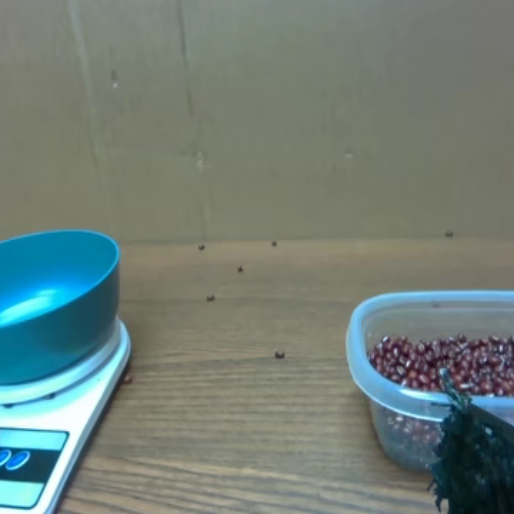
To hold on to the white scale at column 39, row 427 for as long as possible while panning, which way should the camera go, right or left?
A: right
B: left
B
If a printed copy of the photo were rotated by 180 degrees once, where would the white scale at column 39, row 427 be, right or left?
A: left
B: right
B
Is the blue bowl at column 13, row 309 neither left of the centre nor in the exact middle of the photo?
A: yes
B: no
B
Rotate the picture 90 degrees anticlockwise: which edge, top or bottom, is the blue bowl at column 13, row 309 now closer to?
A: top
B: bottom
B
